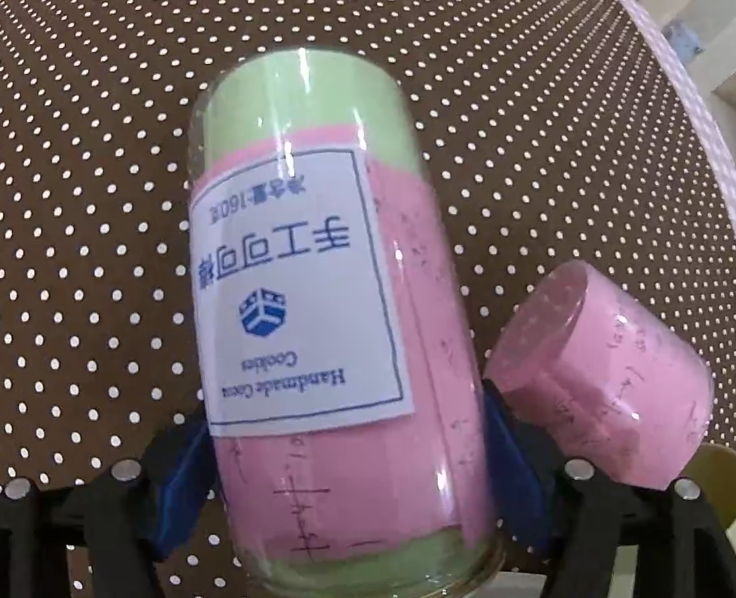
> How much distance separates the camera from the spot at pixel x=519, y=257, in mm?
150
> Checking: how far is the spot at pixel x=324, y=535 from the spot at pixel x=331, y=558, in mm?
5
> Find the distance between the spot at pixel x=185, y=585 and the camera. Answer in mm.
95
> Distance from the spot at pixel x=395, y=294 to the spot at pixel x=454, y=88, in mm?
133
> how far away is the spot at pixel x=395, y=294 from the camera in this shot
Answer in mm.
80
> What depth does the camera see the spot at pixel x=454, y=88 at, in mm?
166
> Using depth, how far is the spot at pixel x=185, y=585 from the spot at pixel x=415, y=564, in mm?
81
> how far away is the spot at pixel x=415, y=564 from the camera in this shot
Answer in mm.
68
